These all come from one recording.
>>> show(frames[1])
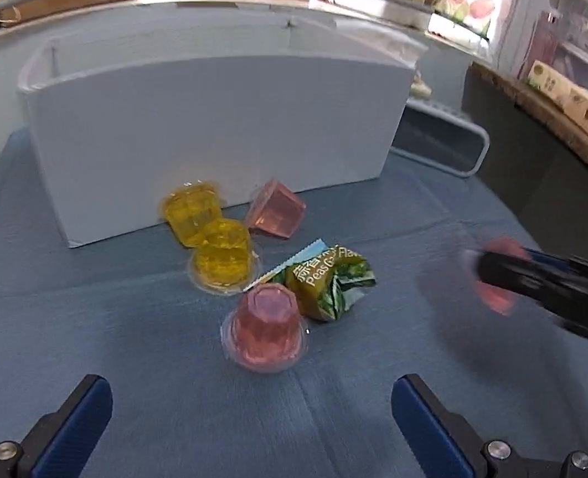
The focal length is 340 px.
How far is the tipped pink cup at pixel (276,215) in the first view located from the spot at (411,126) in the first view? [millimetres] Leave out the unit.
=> 224
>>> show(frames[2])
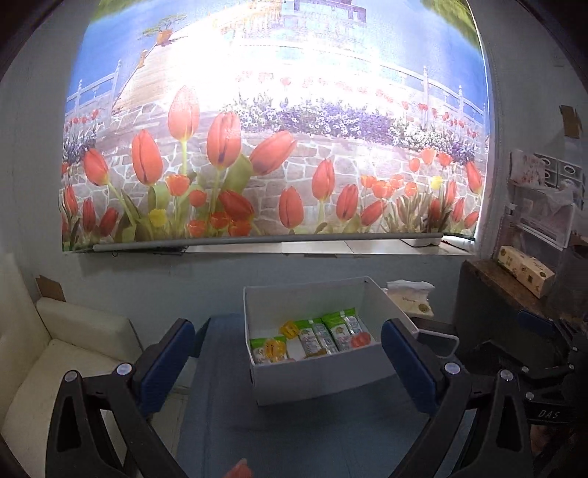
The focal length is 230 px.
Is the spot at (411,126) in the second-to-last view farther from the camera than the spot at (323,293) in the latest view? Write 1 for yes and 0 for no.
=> 0
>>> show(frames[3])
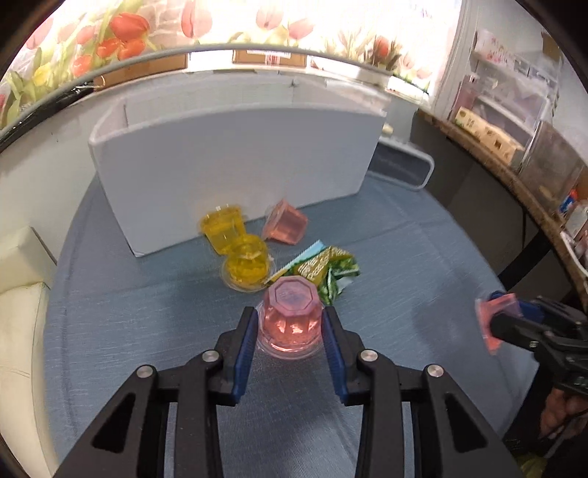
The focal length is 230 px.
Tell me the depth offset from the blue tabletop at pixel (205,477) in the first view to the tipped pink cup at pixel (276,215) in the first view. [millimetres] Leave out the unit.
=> 106
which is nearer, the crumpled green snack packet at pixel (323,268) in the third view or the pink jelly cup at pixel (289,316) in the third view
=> pink jelly cup
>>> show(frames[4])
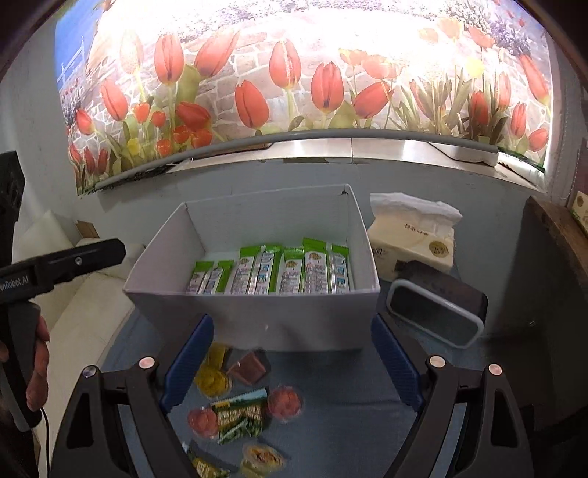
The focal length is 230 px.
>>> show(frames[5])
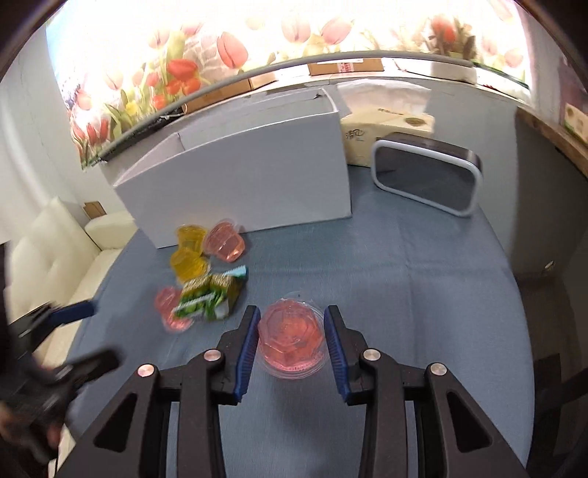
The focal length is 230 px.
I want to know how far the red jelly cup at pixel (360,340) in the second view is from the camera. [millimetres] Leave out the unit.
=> 406
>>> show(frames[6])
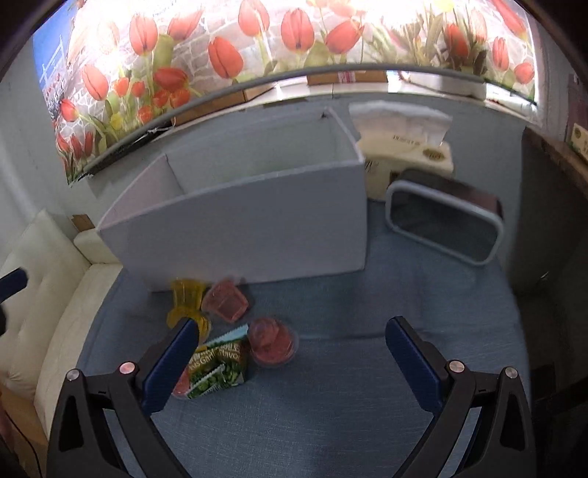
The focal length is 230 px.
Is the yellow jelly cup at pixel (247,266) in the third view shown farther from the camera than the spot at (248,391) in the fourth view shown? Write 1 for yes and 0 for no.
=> 0
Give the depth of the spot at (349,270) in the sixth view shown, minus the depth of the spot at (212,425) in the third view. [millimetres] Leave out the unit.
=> 174
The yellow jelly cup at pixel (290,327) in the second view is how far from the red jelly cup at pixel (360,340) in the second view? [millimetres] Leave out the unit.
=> 156
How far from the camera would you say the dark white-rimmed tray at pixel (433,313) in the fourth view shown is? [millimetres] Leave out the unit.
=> 227
